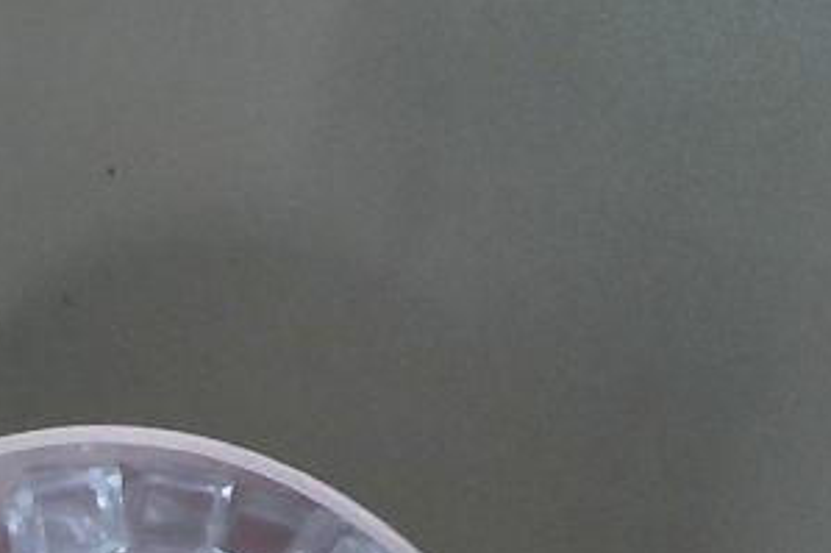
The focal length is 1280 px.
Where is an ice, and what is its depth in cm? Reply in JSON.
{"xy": [173, 507], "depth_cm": 29.9}
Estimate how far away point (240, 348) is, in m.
0.36
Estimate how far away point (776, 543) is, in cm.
33.0
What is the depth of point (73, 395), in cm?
36.9
